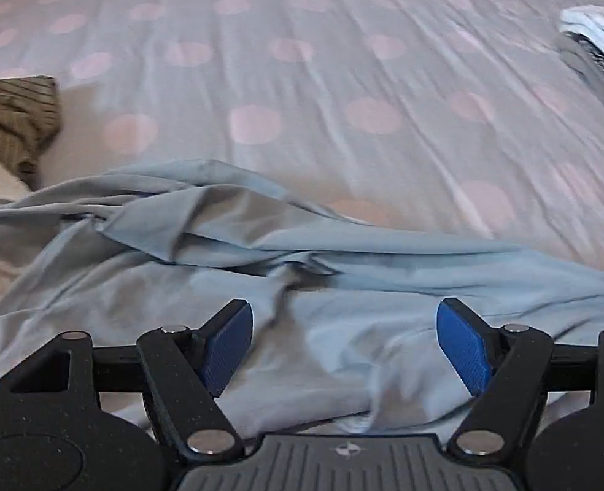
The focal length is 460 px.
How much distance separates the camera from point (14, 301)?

34.5 centimeters

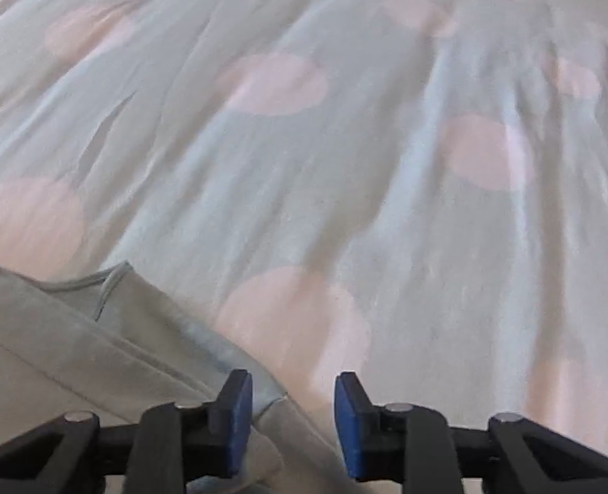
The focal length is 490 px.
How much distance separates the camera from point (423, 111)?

32.7 centimeters

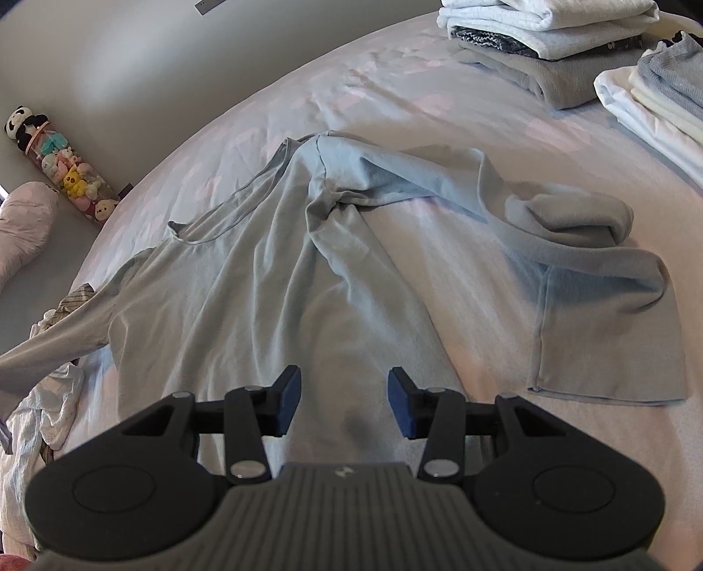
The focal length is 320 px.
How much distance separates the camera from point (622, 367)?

12.9 centimeters

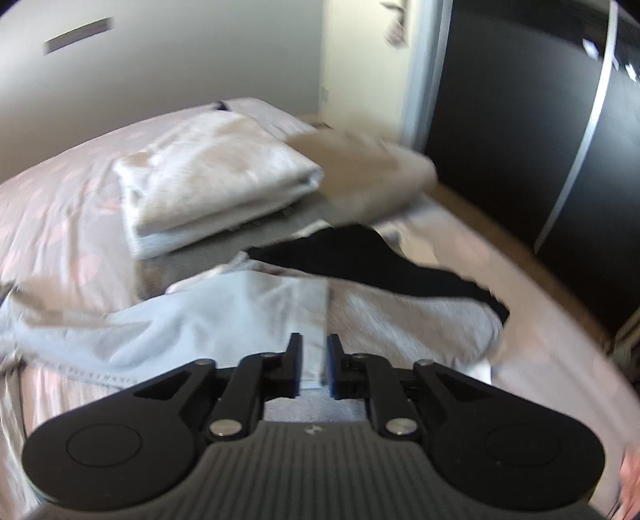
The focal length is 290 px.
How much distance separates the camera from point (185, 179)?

31.8 centimeters

